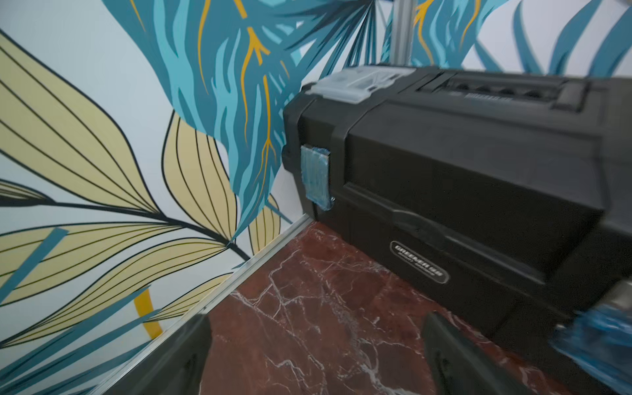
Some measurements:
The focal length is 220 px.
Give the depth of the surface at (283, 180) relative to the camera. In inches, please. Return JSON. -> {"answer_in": 14}
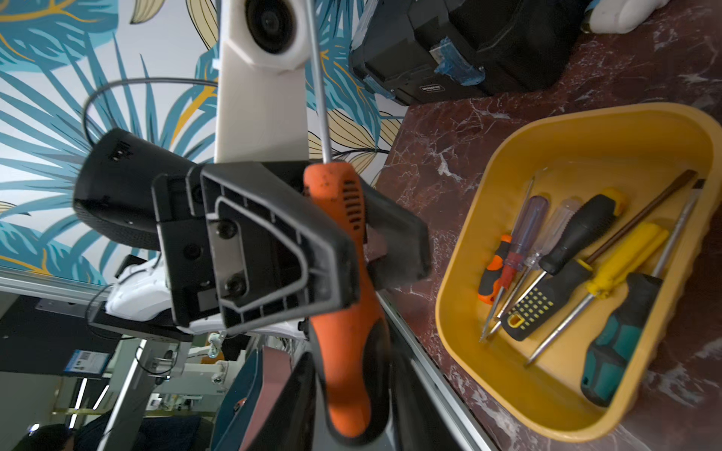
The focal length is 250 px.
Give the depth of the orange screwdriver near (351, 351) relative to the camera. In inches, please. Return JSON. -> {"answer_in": 3}
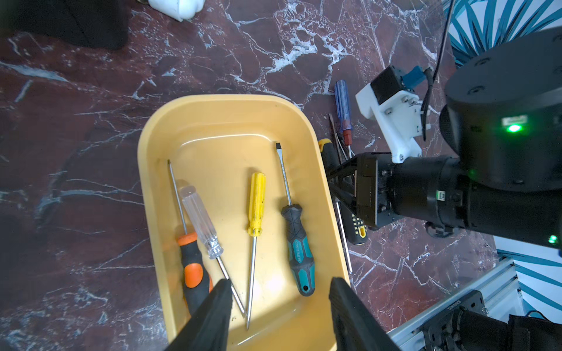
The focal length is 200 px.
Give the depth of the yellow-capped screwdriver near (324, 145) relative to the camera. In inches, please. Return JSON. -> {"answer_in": 11}
